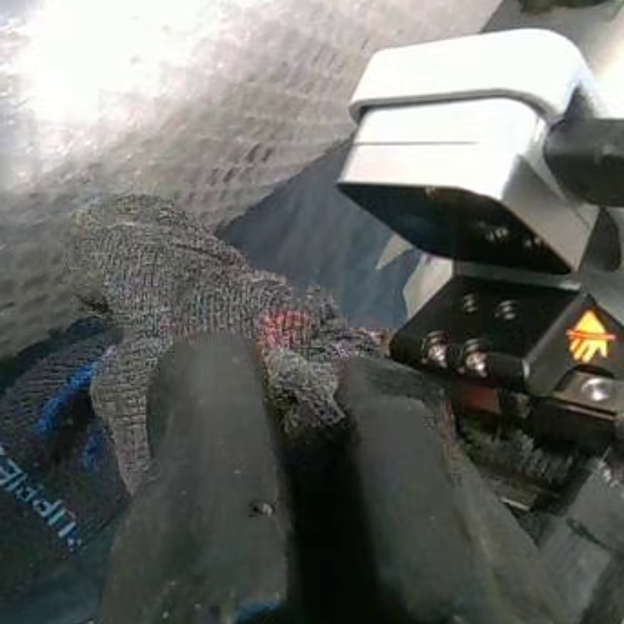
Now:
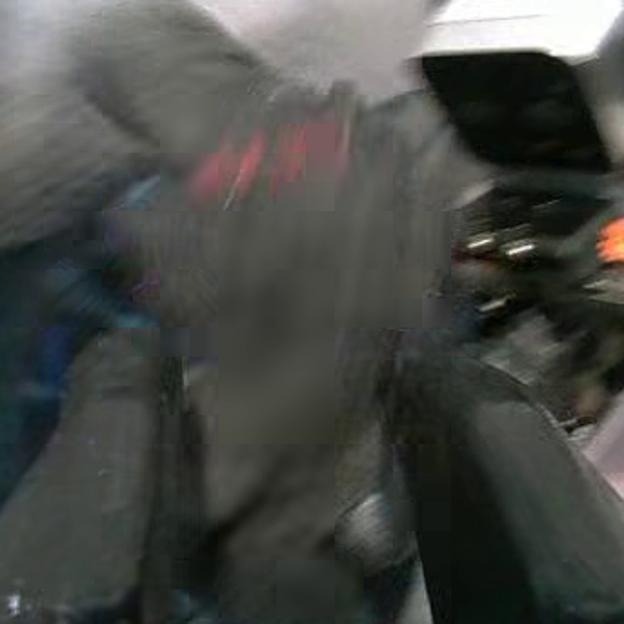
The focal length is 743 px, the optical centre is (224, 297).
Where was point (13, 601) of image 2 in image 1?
on the gripper
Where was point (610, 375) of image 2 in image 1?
moved
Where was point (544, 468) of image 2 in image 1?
on the gripper
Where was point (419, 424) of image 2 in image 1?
on the gripper
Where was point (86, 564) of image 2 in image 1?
on the gripper
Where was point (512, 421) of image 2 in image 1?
on the gripper
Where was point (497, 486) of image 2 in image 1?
on the gripper
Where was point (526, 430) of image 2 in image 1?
on the gripper
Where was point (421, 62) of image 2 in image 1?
moved
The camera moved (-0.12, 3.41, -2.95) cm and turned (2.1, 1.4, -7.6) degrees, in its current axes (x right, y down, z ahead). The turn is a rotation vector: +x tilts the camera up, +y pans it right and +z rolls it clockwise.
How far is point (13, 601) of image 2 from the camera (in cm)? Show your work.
Same point in image 1: it moves with the camera, so can't triangulate
Depth by eye ≈ 5.8 cm
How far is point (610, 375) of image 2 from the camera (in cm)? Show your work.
Same point in image 1: it moved, so can't triangulate
Depth by eye ≈ 16.4 cm
